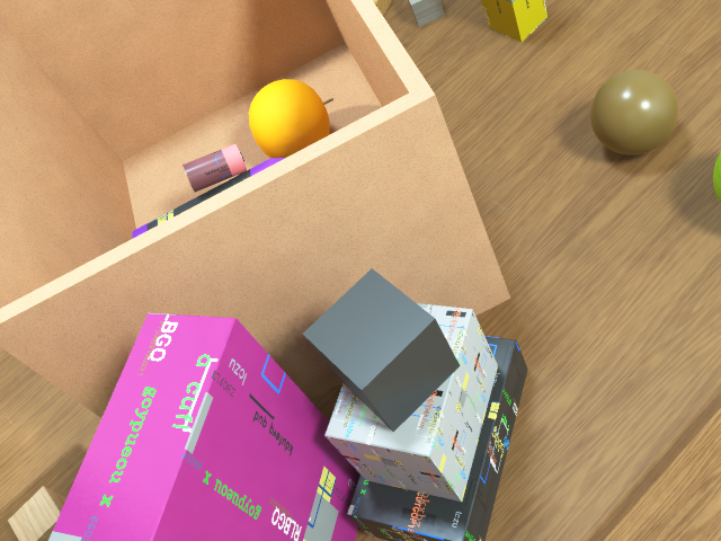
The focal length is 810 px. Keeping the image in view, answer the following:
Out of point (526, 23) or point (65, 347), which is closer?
point (65, 347)

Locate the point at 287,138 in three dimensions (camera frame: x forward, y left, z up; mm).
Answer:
(736, 66, 120)

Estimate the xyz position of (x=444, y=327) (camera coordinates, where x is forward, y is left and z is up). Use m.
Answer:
(0.488, -0.051, -0.034)

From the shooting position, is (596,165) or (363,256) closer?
(363,256)

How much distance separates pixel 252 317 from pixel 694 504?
925mm

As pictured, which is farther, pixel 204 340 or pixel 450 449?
pixel 450 449

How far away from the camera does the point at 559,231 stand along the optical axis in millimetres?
646

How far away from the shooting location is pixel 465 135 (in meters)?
0.74

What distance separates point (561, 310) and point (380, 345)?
0.23 m

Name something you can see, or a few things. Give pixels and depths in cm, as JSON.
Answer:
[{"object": "cube", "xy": [37, 516], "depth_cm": 61.9}, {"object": "ball", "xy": [634, 112], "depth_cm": 61.3}, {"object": "block", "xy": [383, 348], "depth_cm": 42.8}, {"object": "battery", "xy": [214, 167], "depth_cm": 70.0}]

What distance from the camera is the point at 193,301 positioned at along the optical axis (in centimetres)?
51.6

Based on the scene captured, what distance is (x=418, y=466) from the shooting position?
46.6 cm

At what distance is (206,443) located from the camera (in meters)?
0.40

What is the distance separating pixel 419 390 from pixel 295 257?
0.12 meters

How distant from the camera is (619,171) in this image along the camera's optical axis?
0.66m

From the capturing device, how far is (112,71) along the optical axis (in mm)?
812

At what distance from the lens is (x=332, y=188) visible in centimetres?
48.5

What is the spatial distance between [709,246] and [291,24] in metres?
0.47
